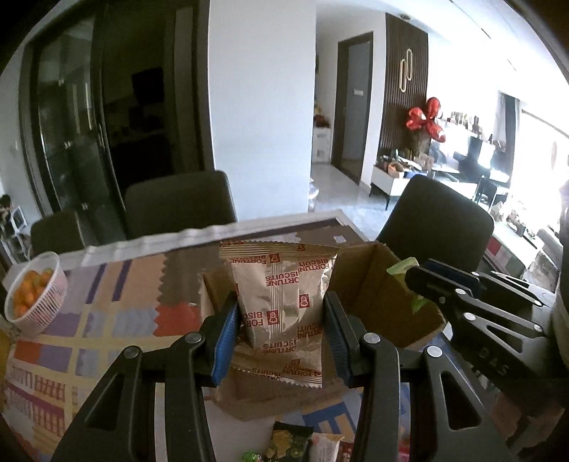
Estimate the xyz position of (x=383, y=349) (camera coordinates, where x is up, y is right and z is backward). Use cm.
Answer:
(-4.0, 3.8, -6.8)

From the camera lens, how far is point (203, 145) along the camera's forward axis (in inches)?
42.59

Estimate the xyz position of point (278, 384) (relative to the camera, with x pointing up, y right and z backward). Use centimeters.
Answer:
(-19.1, -0.5, -24.9)

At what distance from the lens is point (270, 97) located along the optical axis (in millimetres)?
1010

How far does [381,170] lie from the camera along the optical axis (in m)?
2.110

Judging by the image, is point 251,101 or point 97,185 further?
point 97,185

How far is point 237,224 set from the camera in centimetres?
58.1

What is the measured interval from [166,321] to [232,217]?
411 mm

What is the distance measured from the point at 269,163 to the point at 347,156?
2.446 meters

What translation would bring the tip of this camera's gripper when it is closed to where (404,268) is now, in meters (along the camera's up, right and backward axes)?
(0.013, 0.097, -0.022)

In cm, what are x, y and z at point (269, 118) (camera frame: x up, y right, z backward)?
(69.3, -7.0, -108.5)

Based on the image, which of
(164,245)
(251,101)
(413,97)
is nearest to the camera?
(164,245)

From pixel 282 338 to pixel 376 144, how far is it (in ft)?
8.438

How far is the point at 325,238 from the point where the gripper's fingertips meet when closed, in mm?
417

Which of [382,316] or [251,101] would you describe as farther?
[251,101]

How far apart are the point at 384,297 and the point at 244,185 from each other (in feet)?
3.824

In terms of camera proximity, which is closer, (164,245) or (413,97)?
(164,245)

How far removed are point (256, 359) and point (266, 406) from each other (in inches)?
2.63

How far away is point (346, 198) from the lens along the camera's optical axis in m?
2.404

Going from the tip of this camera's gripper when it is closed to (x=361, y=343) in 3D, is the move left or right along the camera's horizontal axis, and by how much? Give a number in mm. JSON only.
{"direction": "right", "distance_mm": 31}

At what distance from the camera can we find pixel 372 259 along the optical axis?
11.26 inches

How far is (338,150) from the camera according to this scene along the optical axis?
10.644ft

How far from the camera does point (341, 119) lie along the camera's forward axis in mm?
2933

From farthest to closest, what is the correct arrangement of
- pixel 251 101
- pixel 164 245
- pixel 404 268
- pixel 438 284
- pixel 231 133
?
pixel 231 133 → pixel 251 101 → pixel 164 245 → pixel 404 268 → pixel 438 284

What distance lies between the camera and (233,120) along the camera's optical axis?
1.043 metres

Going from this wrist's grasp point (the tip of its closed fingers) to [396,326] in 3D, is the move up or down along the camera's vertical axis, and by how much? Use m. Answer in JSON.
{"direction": "down", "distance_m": 0.079}

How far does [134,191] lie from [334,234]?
621 millimetres
